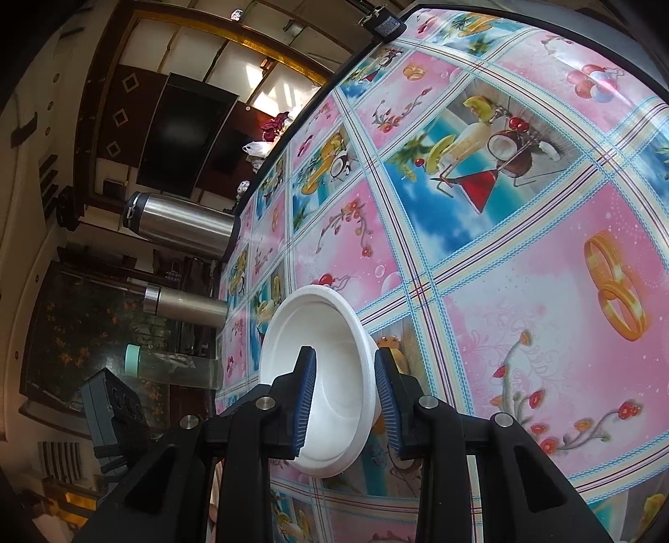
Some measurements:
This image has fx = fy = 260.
Question: how far the spot at column 141, row 232 from the spot at column 204, row 323
Report lengths in mm.
Answer: 280 millimeters

Question: Which one is more in the foreground, the spot at column 421, row 324 or the spot at column 141, row 232?
Answer: The spot at column 421, row 324

Question: Which one is farther, camera-wise: the spot at column 204, row 323 or the spot at column 206, row 143?
Answer: The spot at column 206, row 143

Question: Determine the distance from the spot at column 346, row 412 to the spot at column 228, row 106. Report lengths in mm.
Answer: 2357 millimeters

Question: What's the distance from my viewpoint to the spot at column 228, row 106? Report lengths in mm.
Answer: 1610 millimeters

Question: Please tell me the depth of the spot at column 346, row 412 as seen from the camera. Report lengths in mm.
Answer: 168 millimeters

